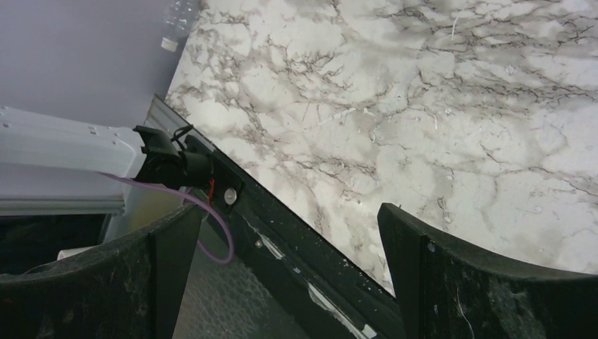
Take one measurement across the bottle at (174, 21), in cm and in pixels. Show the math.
Physical span ≈ 6.1 cm
Edge pixels: (164, 18), (190, 28)
Span in the image = √((190 − 164)² + (28 − 18)²) = 28 px
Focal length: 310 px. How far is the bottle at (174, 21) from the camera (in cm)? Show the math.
Distance from the camera = focal length × physical span / span in the image = 310 × 6.1 / 28 = 67.5 cm
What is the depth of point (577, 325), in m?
0.047
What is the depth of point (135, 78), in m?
0.686
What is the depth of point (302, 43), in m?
0.474
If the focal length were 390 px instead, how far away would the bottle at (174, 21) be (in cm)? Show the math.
Distance from the camera = focal length × physical span / span in the image = 390 × 6.1 / 28 = 85.0 cm
